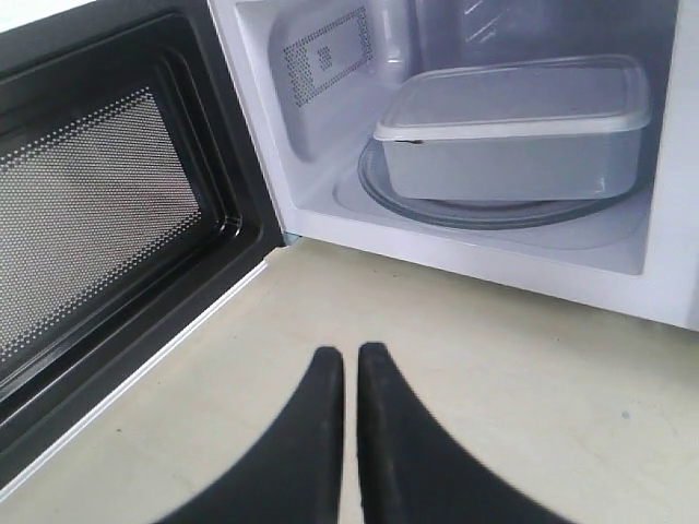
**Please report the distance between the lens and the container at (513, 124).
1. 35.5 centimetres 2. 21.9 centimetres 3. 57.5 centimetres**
1

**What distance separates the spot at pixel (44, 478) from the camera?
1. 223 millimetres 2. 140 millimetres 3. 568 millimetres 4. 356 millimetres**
4

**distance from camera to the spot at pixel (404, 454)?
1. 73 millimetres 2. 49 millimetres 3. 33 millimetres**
1

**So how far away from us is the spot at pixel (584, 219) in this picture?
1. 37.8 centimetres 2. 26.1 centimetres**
1

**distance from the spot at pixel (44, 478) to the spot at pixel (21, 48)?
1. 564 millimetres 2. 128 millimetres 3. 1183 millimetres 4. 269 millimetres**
4

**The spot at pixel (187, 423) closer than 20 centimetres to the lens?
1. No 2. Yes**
1

